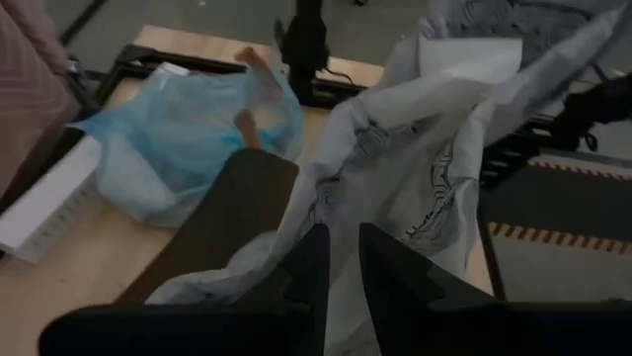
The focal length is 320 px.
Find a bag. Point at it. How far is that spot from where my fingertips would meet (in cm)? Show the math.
Where the fingertips would meet: at (347, 236), depth ~ 11.0 cm
Bag: at (170, 136), depth ~ 44.1 cm
Ahead = object depth - fingertip depth = 44.1 - 11.0 = 33.1 cm
Right of the fingertips ~ -21.5 cm
Down from the fingertips ~ -8.0 cm
Distance = sqrt(ahead**2 + right**2 + down**2) = sqrt(33.1**2 + (-21.5)**2 + (-8.0)**2) = 40.3 cm
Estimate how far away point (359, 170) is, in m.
0.138
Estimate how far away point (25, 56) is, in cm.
109.2
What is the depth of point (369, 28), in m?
2.350
